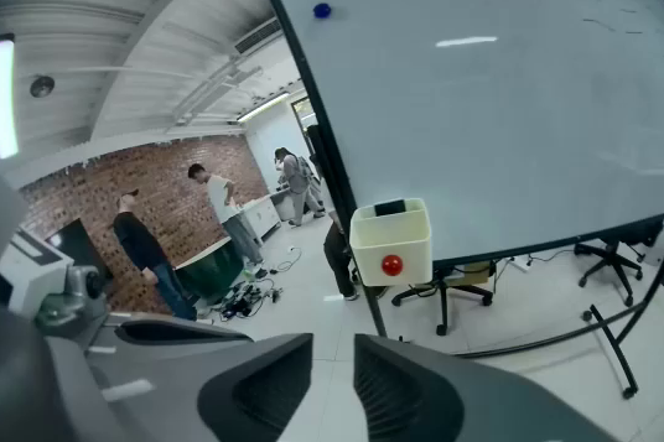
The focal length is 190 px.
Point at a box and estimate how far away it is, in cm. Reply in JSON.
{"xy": [392, 248], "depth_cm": 25.2}
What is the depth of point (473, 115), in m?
0.20
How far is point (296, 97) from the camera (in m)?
2.98
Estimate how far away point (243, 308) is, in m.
1.80
